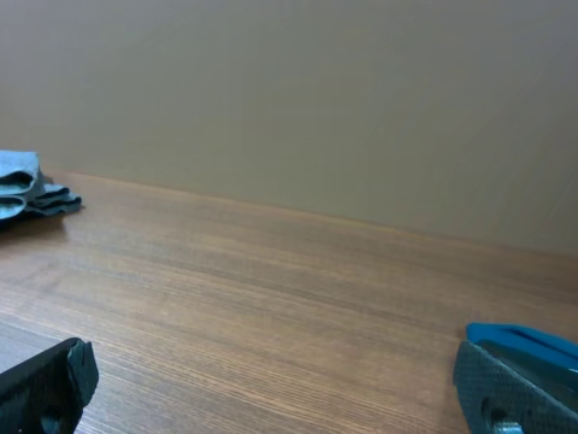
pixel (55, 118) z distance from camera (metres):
0.725
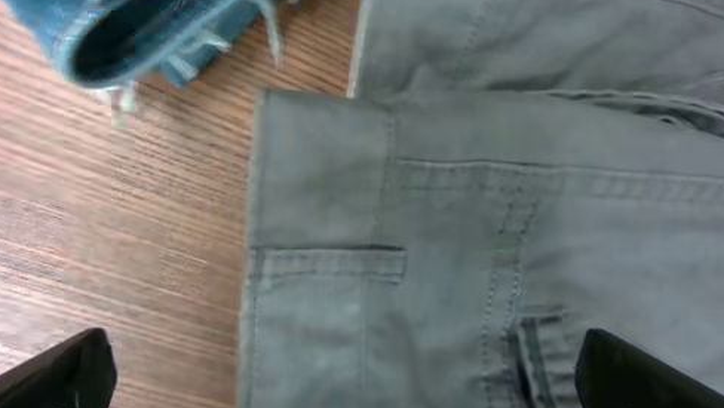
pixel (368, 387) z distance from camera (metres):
0.186
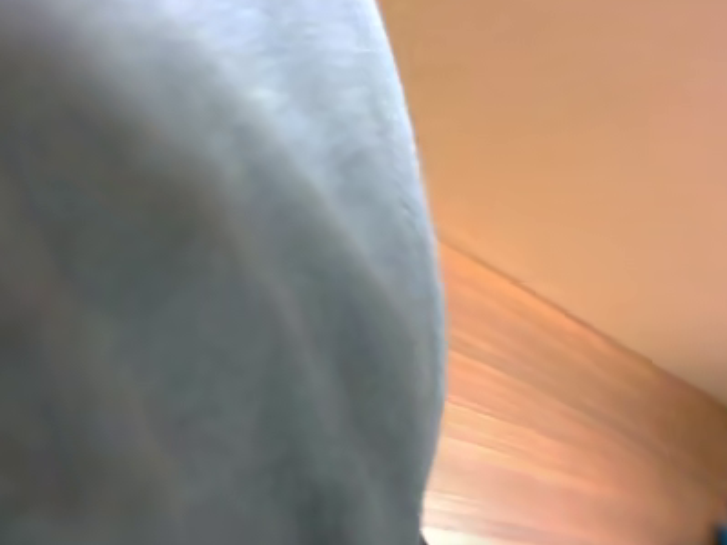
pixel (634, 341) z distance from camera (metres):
0.696
